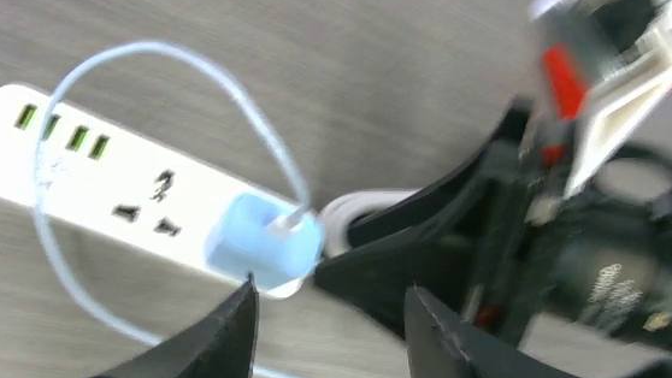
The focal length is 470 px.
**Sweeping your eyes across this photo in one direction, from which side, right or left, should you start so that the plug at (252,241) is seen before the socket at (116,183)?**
Right

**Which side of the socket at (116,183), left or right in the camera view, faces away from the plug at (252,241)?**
Left

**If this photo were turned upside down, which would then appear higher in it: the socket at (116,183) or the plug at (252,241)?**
The plug

